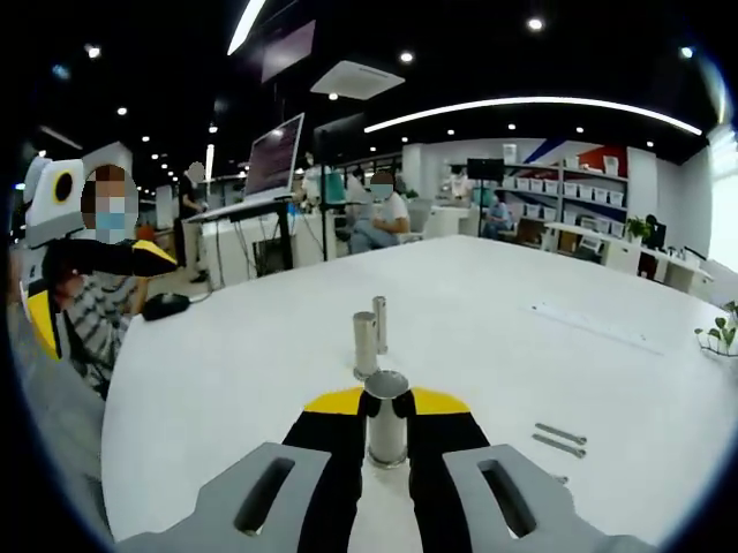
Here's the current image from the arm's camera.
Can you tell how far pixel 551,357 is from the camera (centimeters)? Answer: About 22 cm.
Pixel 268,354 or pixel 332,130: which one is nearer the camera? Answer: Pixel 268,354.
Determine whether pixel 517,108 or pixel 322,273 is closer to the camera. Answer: Pixel 322,273.
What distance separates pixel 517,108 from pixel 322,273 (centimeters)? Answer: About 541 cm.
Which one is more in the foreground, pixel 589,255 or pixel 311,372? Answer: Pixel 311,372.
